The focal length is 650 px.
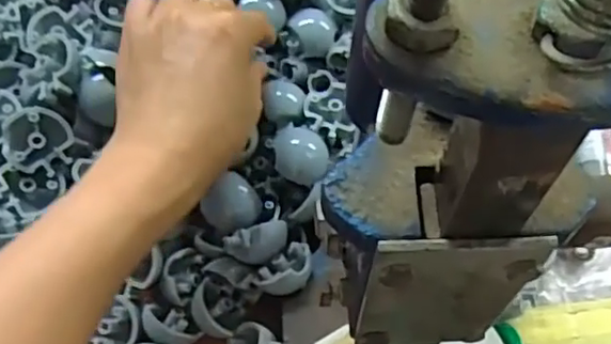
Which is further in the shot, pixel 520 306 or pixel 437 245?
pixel 520 306

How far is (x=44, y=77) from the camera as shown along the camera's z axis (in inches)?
16.24

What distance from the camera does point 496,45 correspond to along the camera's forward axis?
0.123 meters

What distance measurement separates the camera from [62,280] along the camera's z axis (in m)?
0.285

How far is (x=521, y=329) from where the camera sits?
40.1 centimetres

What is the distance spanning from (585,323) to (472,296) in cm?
24.2

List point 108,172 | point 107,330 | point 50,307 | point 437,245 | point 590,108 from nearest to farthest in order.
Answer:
point 590,108 → point 437,245 → point 50,307 → point 108,172 → point 107,330

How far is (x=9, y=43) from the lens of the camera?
0.465 m

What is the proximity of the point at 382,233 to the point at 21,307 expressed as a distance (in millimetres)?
171

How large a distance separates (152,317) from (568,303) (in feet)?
0.861

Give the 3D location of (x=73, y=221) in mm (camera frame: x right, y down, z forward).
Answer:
(-101, 23, 298)

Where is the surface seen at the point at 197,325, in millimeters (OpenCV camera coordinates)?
(-62, 89, 382)

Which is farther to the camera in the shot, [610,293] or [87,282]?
[610,293]

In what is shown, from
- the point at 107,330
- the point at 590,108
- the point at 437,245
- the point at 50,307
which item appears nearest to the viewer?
the point at 590,108

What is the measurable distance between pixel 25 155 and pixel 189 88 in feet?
0.425

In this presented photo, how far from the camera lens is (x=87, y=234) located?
29.4cm

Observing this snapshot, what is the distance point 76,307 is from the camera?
0.952 feet

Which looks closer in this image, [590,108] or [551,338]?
[590,108]

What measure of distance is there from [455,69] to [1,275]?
0.748 ft

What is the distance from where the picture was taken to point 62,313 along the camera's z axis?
28.5 cm

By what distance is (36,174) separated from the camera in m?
0.404

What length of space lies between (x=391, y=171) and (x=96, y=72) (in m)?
0.277

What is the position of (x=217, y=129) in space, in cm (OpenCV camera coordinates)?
(-4.3, -2.0, 33.8)
